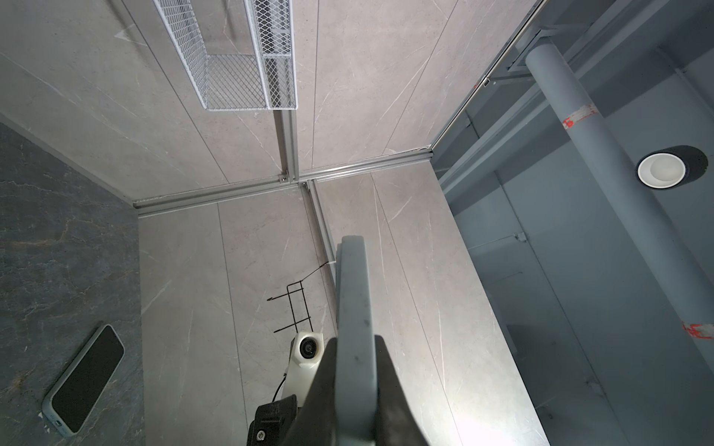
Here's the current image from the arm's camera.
Of the spot at (x=68, y=153) and the spot at (x=650, y=70), the camera is closer to the spot at (x=68, y=153).
Of the spot at (x=403, y=301) and the spot at (x=96, y=196), the shallower in depth is the spot at (x=96, y=196).
Measured point to point, the spot at (x=205, y=309) and the spot at (x=650, y=70) are 293 centimetres apart.
